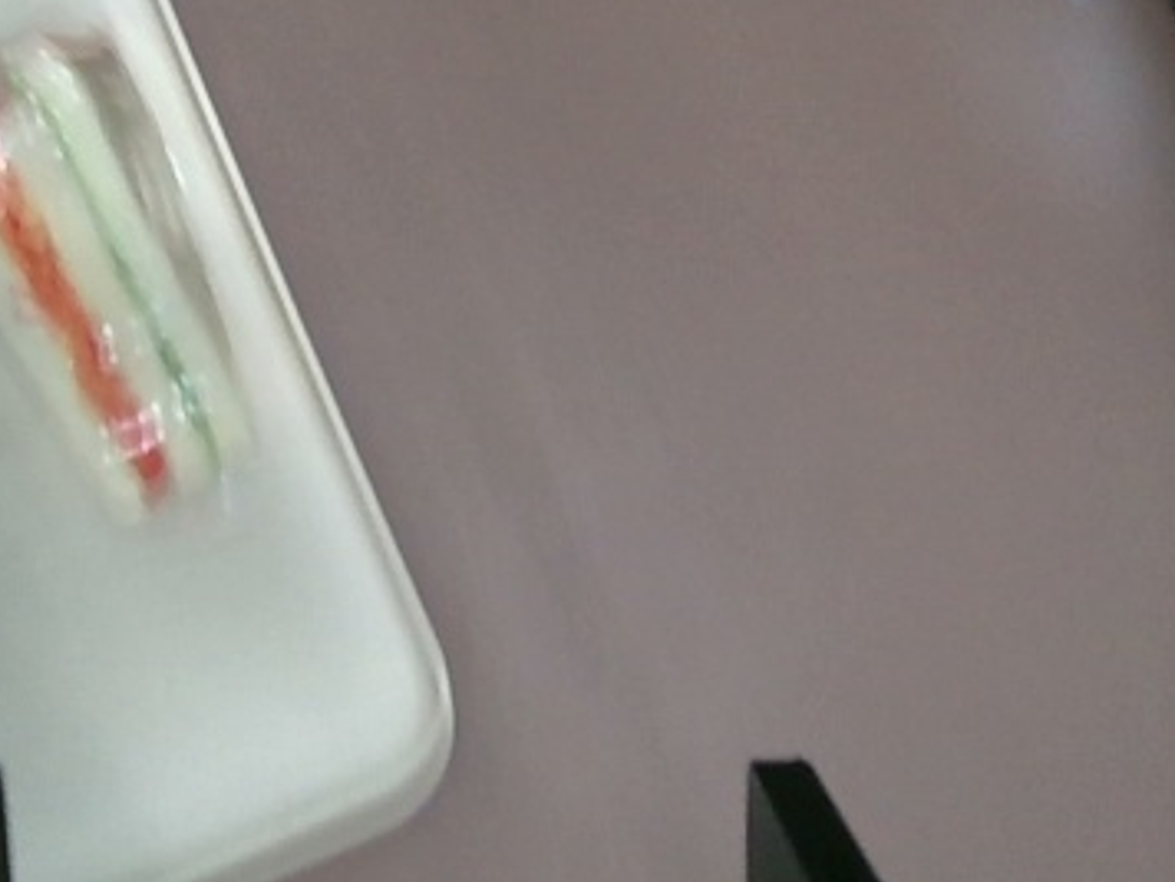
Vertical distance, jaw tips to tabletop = 255 millimetres
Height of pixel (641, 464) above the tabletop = 0 millimetres
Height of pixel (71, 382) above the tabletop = 44 millimetres
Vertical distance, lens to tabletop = 414 millimetres
